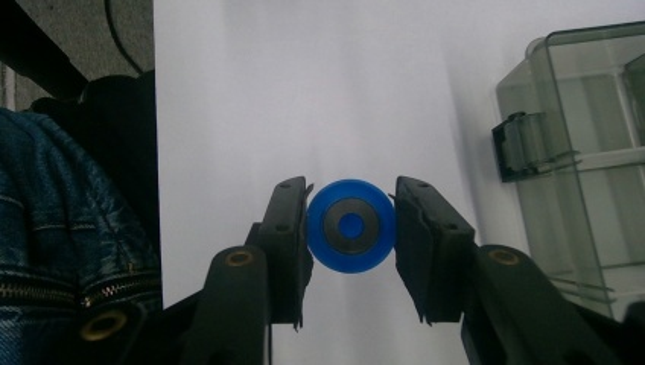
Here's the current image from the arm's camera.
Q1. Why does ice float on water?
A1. Ice is less dense than liquid water because water expands as it freezes.

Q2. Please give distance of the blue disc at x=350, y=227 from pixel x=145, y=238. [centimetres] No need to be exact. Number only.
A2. 21

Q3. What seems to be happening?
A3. The gripper seems to be holding or picking up a small round object.

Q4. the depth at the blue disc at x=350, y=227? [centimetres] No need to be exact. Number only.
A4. 9

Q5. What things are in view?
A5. Gripper jaws, a round blue object, a white surface, a clear plastic case, denim clothing, a cable and carpet.

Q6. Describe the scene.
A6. Two black gripper jaws are on either side of a round blue object with a dark ring on it, above a plain white surface. A see-through plastic case with compartments is on the right. On the left are blue denim with zips, some dark material and a patch of carpet with a cable.

